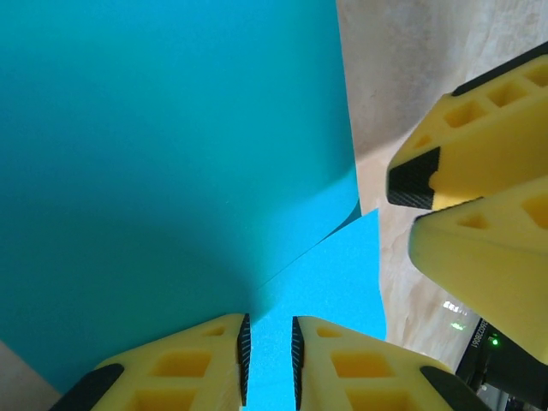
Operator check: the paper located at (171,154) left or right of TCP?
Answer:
left
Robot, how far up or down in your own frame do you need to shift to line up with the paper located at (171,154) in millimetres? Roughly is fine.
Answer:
up 51
